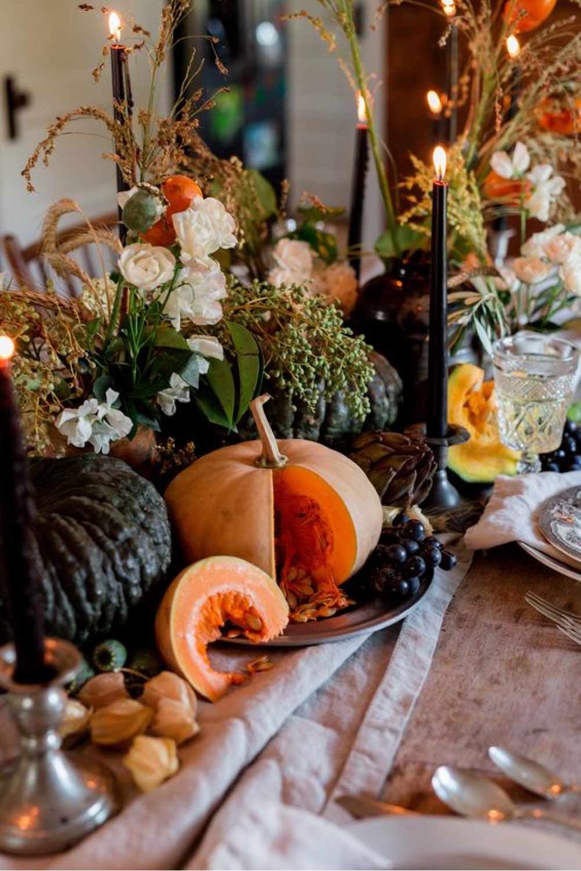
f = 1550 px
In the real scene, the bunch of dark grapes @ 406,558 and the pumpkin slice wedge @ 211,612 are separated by 0.2 m, point to point.
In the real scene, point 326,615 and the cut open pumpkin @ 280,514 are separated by 0.1 m, point to point.
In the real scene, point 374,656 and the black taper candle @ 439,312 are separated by 0.3 m, point to point.
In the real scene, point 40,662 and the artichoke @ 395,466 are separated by 0.5 m, point to point.
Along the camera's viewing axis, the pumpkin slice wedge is 1.2 m out.
